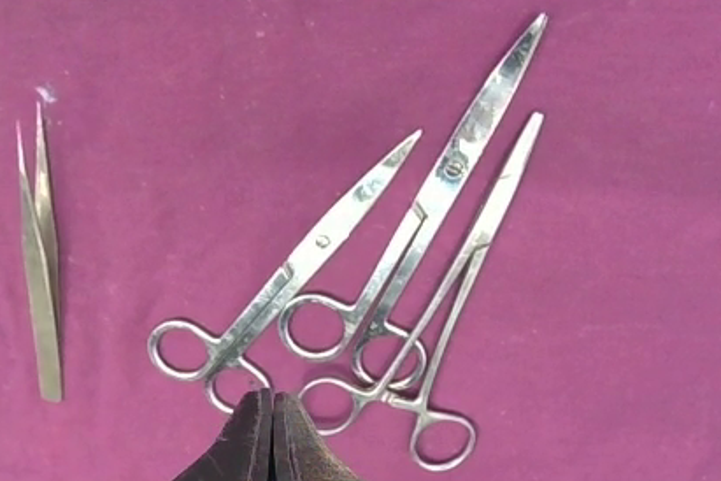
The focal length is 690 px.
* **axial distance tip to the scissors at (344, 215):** 9 cm
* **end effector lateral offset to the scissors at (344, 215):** Right 2 cm
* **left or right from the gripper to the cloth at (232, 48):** Left
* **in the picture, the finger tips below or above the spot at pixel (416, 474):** Above
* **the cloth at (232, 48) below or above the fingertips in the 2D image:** Above
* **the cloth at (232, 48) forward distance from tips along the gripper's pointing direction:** 11 cm
